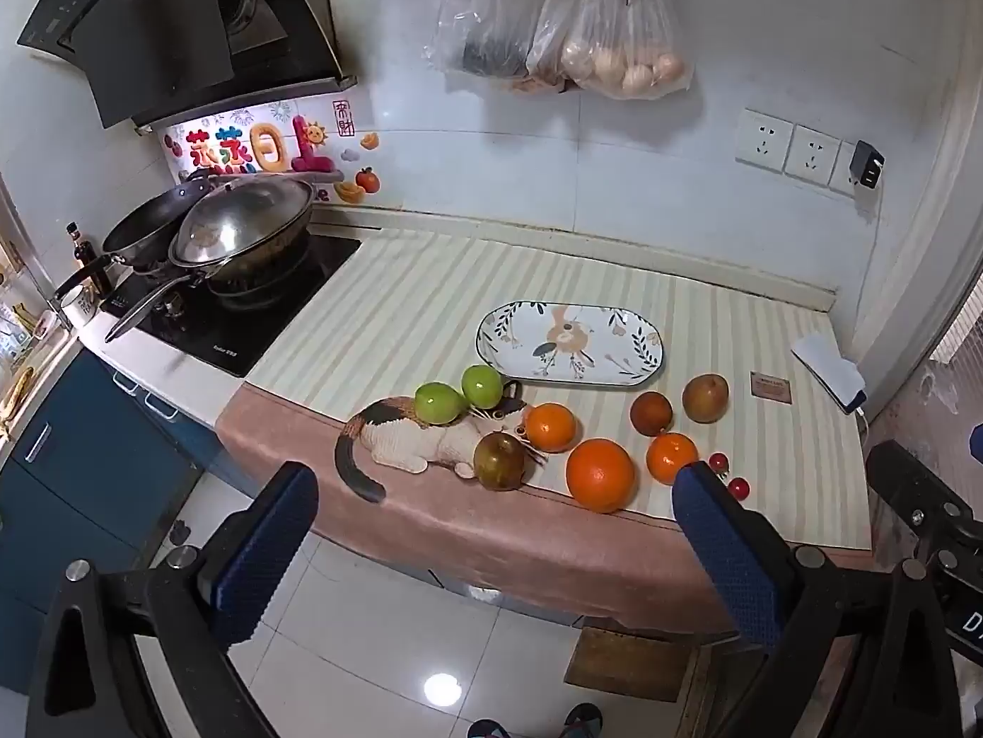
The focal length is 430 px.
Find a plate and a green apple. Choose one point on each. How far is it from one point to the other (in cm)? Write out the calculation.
Plate: at (534, 340), depth ≈ 66.5 cm
Green apple: at (480, 379), depth ≈ 56.9 cm
Difference across the image ≈ 9.5 cm
Depth difference = 66.5 − 56.9 = 9.6 cm
Straight-line distance = √(difference across the image² + depth difference²) = √(9.5² + 9.6²) = 13.5 cm
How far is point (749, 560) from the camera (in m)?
0.072
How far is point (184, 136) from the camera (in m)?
0.925
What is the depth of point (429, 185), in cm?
84.0
